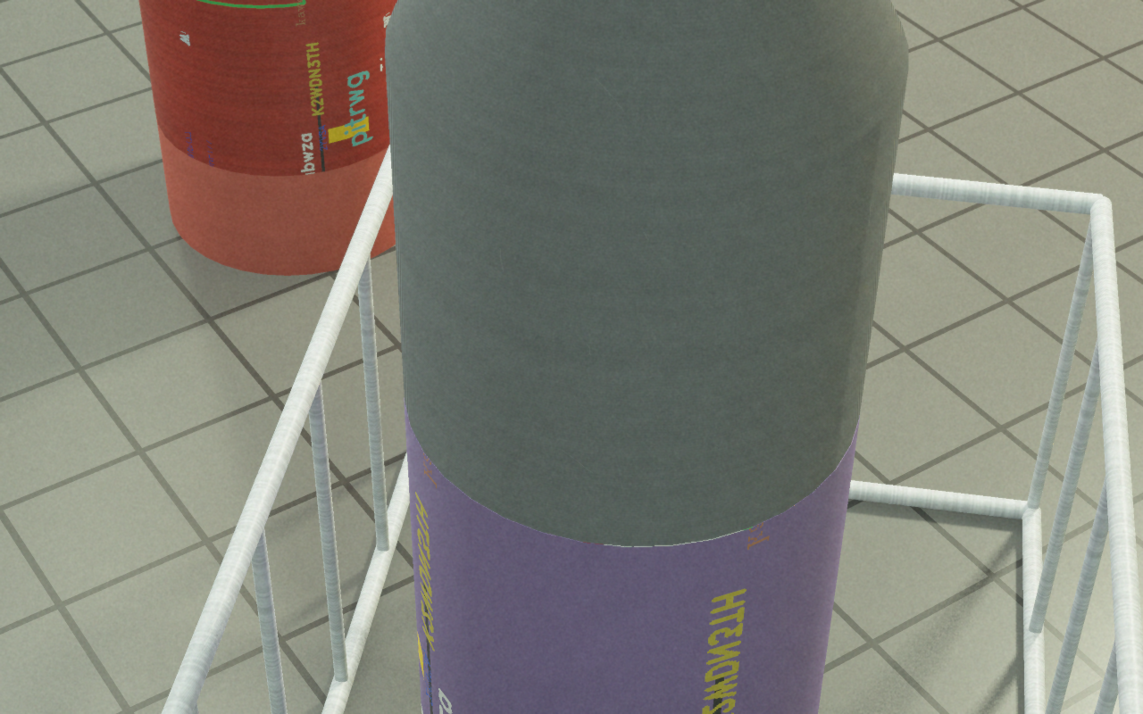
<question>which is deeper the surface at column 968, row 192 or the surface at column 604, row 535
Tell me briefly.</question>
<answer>The surface at column 968, row 192 is the more distant one.</answer>
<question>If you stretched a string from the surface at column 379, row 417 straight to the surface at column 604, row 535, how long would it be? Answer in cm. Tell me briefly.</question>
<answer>Around 18.3 cm, point to point.</answer>
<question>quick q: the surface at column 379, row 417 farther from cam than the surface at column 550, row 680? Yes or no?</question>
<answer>Yes.</answer>
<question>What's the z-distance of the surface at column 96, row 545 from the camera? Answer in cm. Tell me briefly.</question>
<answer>The depth is 57.0 cm.</answer>
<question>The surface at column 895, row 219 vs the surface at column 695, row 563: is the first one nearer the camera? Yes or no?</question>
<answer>No.</answer>
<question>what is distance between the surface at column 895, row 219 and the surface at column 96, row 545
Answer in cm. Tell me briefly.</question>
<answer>~29.1 cm</answer>
